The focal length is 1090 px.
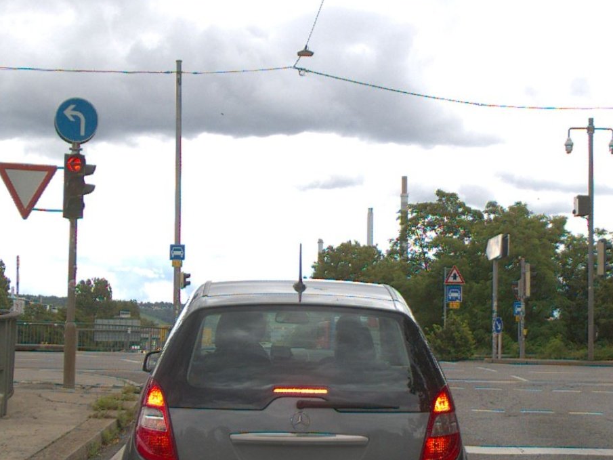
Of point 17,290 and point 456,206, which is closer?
point 17,290

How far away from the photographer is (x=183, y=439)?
5.06 m

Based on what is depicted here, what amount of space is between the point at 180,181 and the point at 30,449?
1481 inches

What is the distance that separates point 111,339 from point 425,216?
36.0 m

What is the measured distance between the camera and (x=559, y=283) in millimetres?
53529

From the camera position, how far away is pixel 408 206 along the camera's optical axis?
77.0m

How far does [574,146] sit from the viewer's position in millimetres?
29686

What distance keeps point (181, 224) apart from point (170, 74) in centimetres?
609

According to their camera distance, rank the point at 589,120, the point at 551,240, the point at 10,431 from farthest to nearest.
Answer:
the point at 551,240, the point at 589,120, the point at 10,431

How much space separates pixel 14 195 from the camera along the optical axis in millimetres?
15039

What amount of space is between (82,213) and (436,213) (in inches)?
2333

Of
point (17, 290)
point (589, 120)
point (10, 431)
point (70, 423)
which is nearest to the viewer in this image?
point (10, 431)

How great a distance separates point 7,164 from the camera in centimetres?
1514

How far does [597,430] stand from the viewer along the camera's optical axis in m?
13.0

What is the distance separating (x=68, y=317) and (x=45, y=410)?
26589 millimetres

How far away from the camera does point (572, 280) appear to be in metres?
54.6

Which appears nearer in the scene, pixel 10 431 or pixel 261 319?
pixel 261 319

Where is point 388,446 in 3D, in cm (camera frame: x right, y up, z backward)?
(38, -95, -502)

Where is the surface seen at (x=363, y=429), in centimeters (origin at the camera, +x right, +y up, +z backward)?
(26, -87, -499)

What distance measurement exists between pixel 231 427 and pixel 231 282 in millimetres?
847

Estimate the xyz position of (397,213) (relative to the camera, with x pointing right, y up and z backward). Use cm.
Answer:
(645, 112, -7724)

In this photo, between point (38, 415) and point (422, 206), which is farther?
point (422, 206)

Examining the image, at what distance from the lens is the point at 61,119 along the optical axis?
15.3 m
